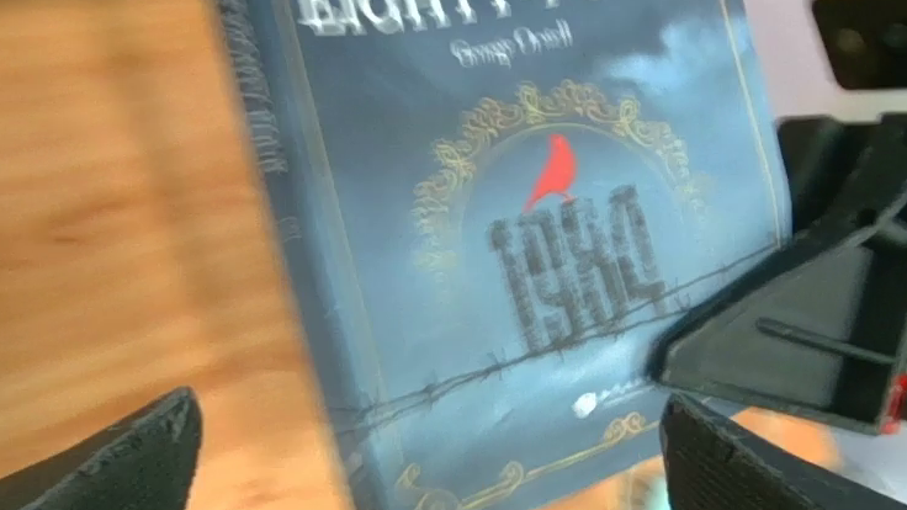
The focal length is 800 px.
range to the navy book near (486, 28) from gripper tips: 107 mm
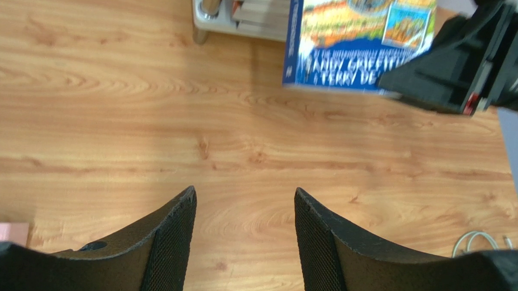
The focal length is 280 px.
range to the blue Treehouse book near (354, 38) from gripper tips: 210 mm
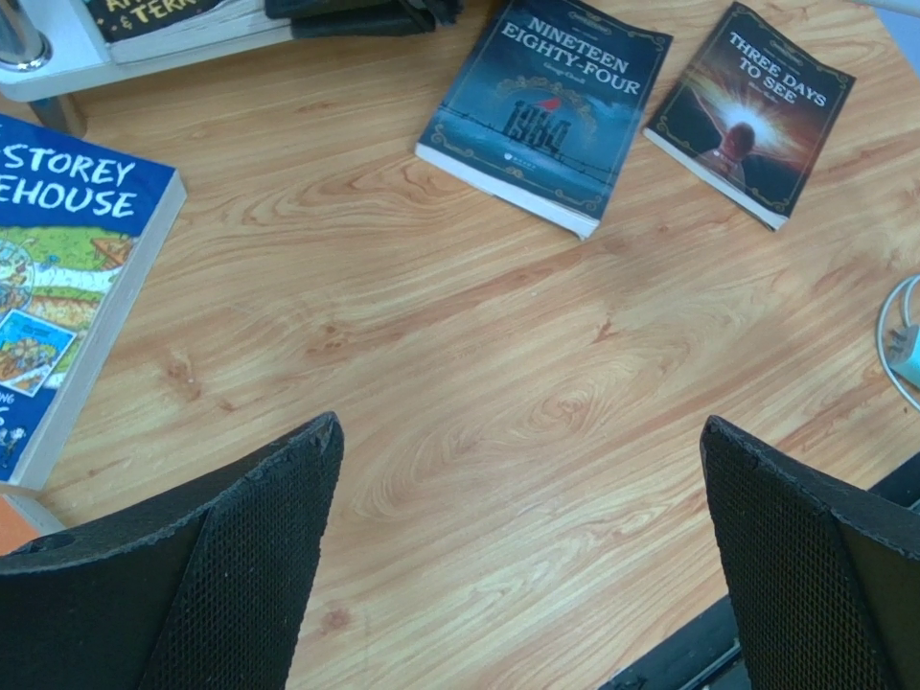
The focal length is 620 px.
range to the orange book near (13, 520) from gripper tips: 294 mm
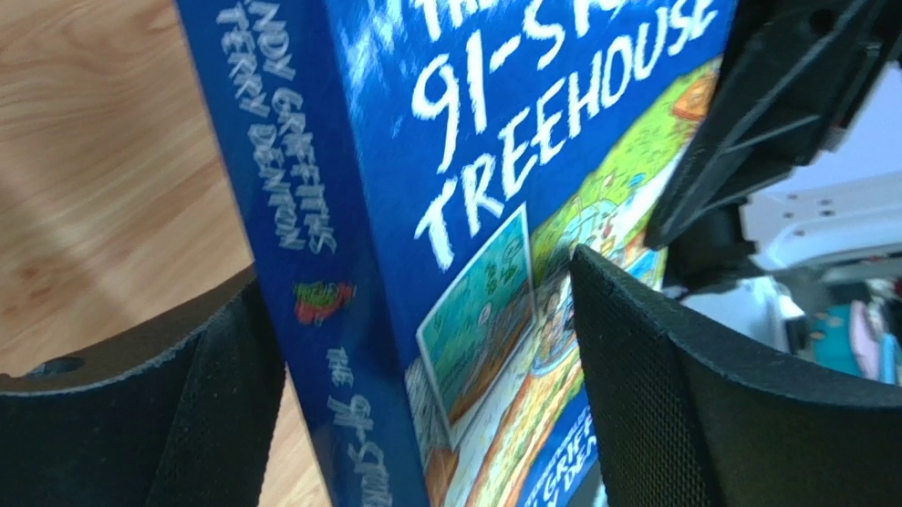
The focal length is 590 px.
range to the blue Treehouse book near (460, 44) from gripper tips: 73 mm
